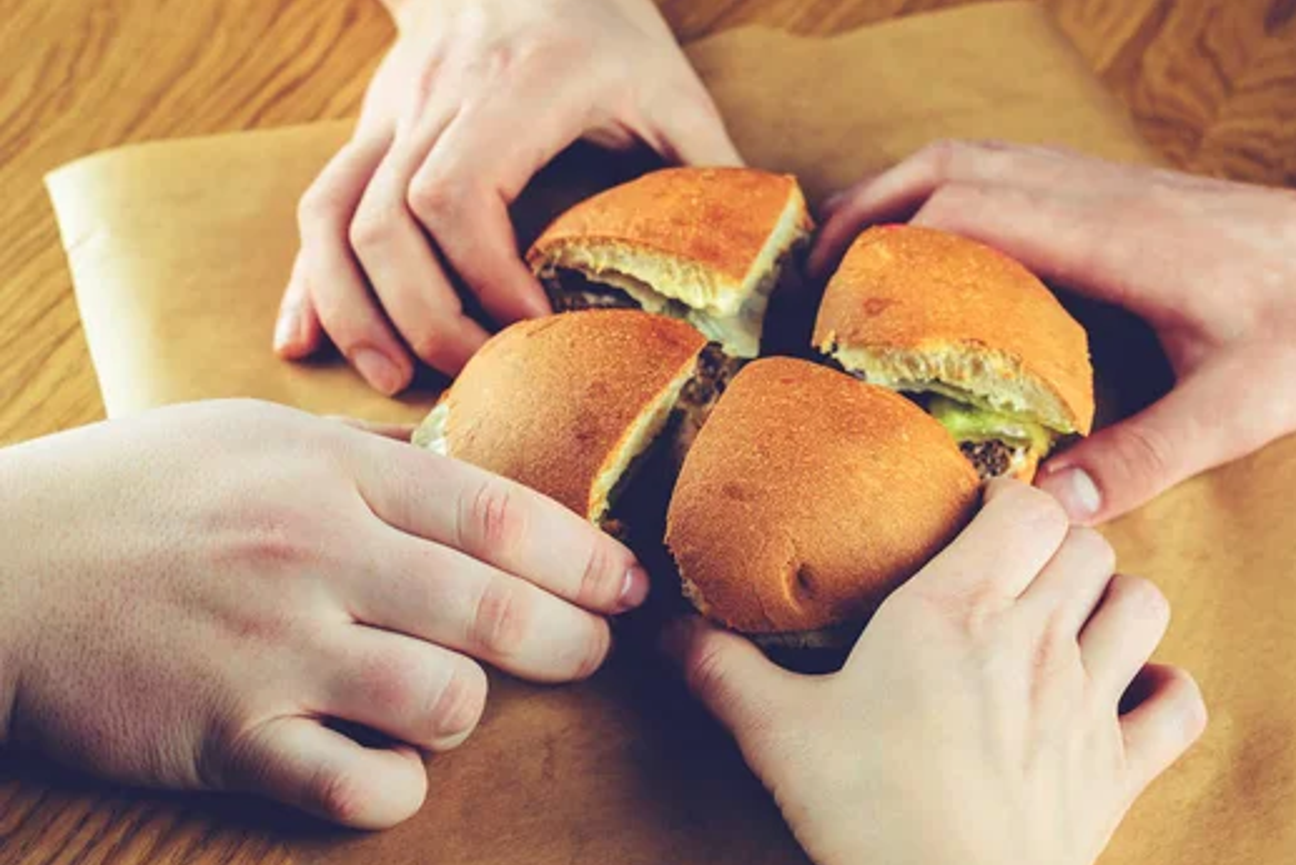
(1) Tell me how wide the golden brown bun at (813, 500) is.
Solution: Approx. 70 millimeters
(2) What's the depth of the golden brown bun at (813, 500) in this frame?
Solution: Approx. 497 millimeters
